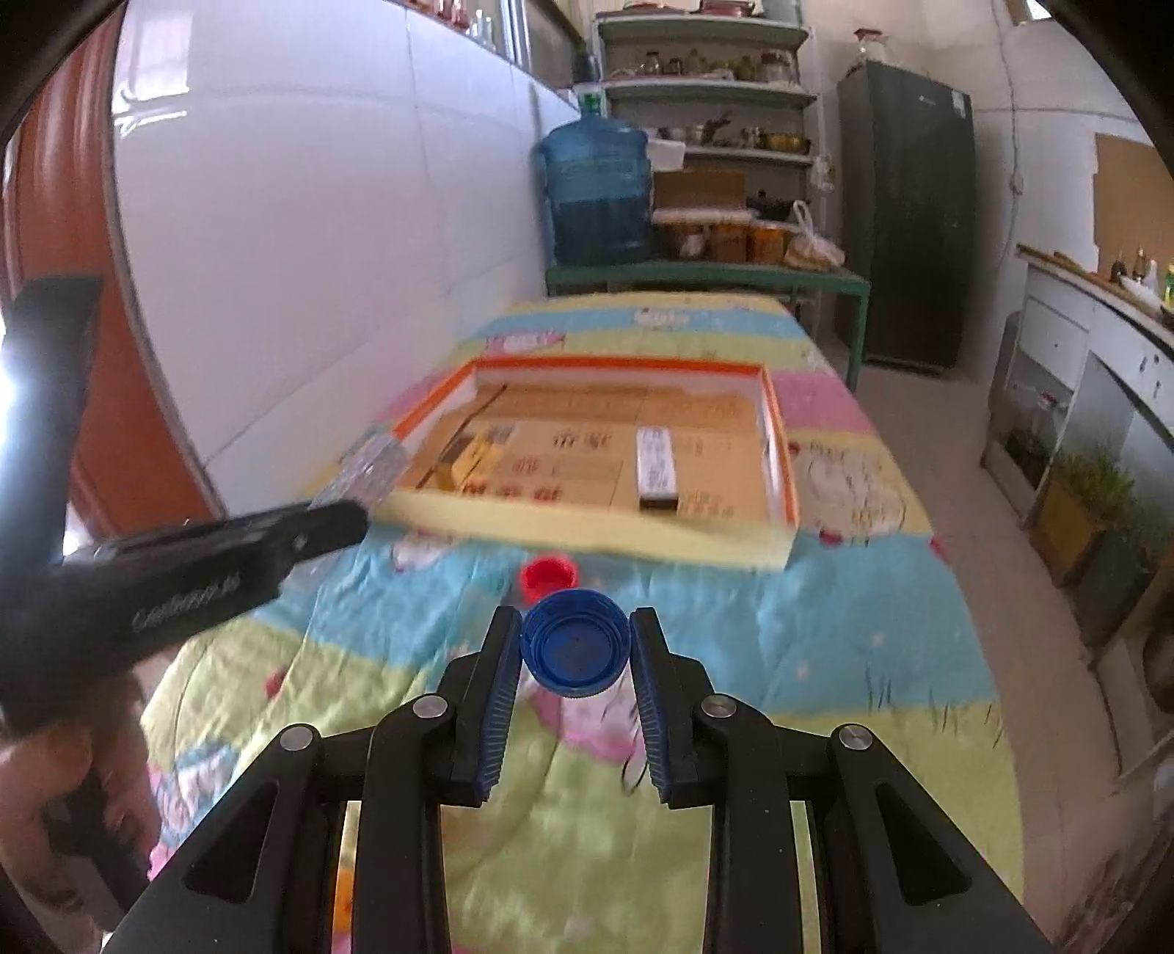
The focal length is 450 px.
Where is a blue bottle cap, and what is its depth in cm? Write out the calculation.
Pixel: (577, 637)
Edge pixels: (572, 589), (579, 696)
Span in the image = sqrt((579 - 572)^2 + (696 - 589)^2) = 107 px
True span ≈ 3.0 cm
Depth = focal length * true span / span in the image = 450 * 3.0 / 107 = 12.6 cm
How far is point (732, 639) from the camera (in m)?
0.207
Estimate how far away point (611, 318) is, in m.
0.639
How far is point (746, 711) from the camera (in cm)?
7.6
